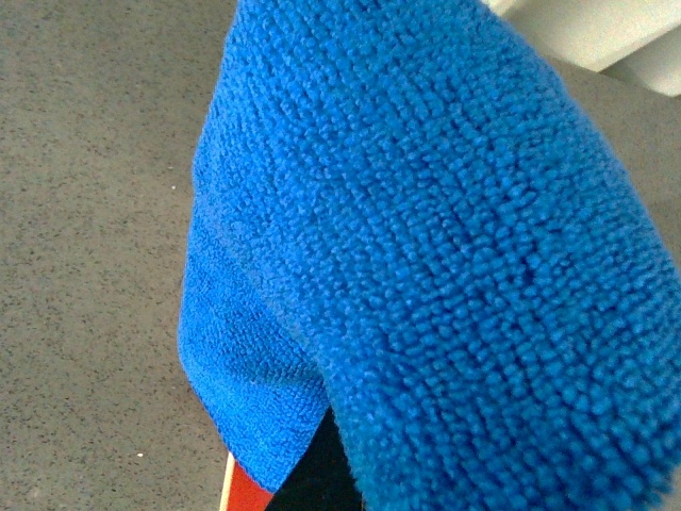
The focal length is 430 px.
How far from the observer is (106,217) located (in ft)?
1.15

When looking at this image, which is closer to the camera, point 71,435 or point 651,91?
point 71,435

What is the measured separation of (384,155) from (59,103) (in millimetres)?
390

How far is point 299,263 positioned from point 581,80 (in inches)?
22.73

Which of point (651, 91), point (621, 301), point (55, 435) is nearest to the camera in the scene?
point (621, 301)

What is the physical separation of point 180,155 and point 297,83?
13.41 inches

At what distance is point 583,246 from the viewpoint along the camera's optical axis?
5.9cm

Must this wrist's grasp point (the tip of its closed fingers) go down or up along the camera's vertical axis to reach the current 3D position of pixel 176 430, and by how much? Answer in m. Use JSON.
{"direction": "down", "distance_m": 0.119}

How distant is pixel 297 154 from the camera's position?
0.216ft

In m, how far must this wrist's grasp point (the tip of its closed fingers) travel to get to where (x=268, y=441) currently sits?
0.04

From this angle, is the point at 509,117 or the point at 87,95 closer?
the point at 509,117

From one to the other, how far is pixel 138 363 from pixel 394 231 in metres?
0.35

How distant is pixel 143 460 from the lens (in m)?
0.34

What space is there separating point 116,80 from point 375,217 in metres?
0.39

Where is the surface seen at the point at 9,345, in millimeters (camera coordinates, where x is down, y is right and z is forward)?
(65, -256, 324)

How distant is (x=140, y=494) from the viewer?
34.0cm

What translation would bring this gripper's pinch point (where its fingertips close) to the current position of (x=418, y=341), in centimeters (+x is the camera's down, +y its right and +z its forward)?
(-1.1, 0.3, -4.1)

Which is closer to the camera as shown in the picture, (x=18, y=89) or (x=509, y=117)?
(x=509, y=117)

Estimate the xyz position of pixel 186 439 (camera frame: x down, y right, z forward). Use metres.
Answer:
(0.150, -0.129, 0.353)

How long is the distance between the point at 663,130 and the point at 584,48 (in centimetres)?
17.7

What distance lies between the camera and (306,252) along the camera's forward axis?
6.6cm

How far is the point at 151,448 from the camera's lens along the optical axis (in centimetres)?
34.5

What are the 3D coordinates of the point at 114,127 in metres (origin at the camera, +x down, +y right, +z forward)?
(-0.114, -0.193, 0.359)

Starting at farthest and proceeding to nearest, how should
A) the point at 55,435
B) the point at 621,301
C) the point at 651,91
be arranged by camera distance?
the point at 651,91 → the point at 55,435 → the point at 621,301

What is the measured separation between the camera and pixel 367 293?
0.06 metres

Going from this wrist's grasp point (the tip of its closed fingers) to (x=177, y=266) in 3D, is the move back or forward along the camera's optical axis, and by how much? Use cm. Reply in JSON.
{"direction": "forward", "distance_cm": 26.3}

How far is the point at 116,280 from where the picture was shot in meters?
0.35
